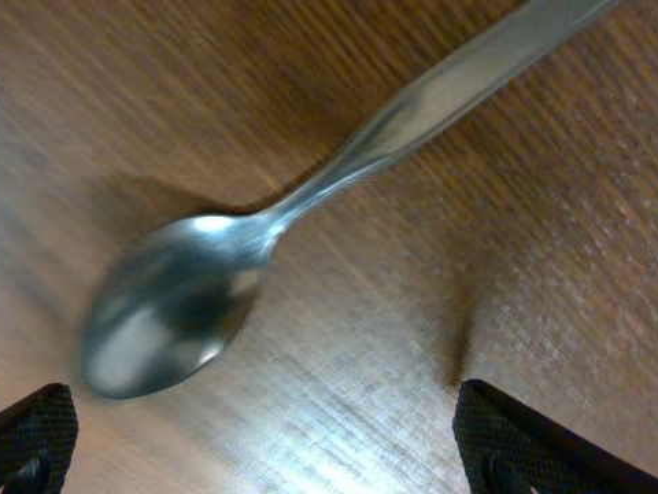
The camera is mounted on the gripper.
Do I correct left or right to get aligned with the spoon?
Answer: Left
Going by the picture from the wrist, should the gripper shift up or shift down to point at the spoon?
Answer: Up
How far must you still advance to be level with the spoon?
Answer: 0.6 cm
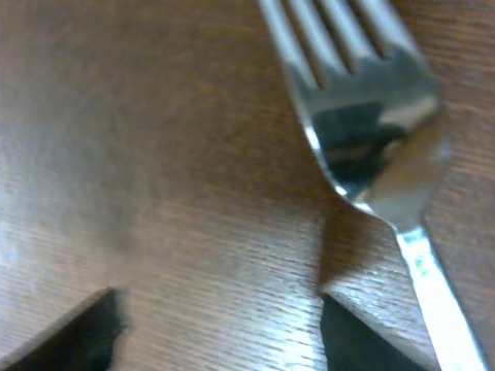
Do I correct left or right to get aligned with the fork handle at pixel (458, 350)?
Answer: Right
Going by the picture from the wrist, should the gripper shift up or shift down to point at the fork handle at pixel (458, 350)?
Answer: Down
